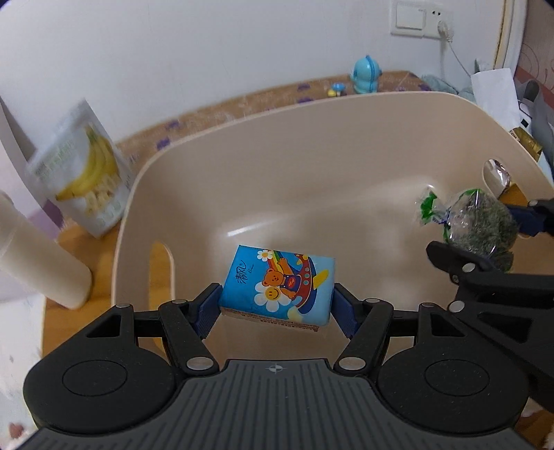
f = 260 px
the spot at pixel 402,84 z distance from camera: 16 inches
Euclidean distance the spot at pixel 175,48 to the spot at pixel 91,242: 13 inches
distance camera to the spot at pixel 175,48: 13 inches
